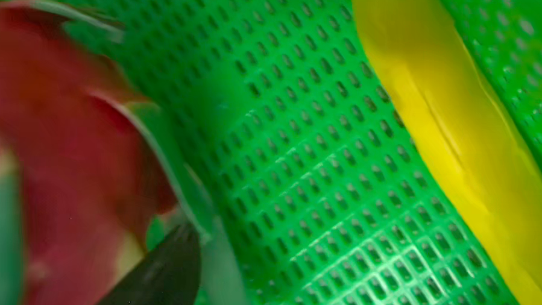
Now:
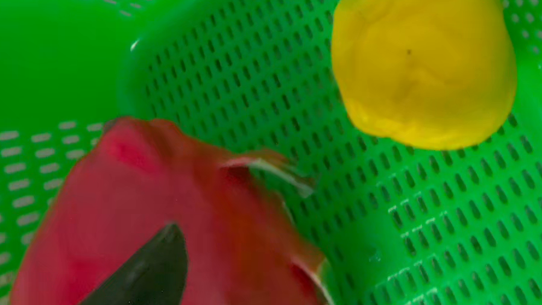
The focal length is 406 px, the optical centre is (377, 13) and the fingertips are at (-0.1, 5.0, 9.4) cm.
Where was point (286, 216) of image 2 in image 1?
[97, 62]
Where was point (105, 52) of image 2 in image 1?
out of view
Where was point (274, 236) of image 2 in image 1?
[65, 70]
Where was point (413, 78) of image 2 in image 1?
out of view
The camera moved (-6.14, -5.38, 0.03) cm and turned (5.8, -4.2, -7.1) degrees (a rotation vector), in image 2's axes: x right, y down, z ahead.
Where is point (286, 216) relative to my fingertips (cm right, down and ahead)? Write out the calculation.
Same point in image 1: (97, 62)
Lens distortion: small
Corrected for the turn = (97, 62) rotated by (-5.8, 4.2, 7.1) degrees = (129, 69)
Disparity in x = 129 - 286 = -157 px
Pixels from centre = 129 - 377 = -248 px
Depth = (focal length * move right - pixels from centre * move ahead) / disparity = (406 * (-6.14) - (-248) * 0.03) / (-157) = (-2492.84 - (-7.44)) / (-157) = -2485.4 / (-157) = 15.8 cm
Right of the camera ~ -3.6 cm
Down from the camera ~ 7.4 cm
From the fingertips = (right, down, depth) - fingertips = (-3.6, 7.4, 15.8) - (-0.1, 5.0, 9.4) = (-3.5, 2.4, 6.4) cm
Between the fingers? no
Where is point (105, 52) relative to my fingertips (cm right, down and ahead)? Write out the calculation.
Same point in image 1: out of view, so can't triangulate
Depth ~ 22.0 cm
Right of the camera = (x - centre x) * depth / focal length = (105 - 377) * 22.0 / 406 = -14.7 cm
Down from the camera = (y - centre y) * depth / focal length = (52 - 13) * 22.0 / 406 = 2.1 cm
From the fingertips = (right, down, depth) - fingertips = (-14.7, 2.1, 22.0) - (-0.1, 5.0, 9.4) = (-14.6, -2.9, 12.6) cm
Between the fingers? no
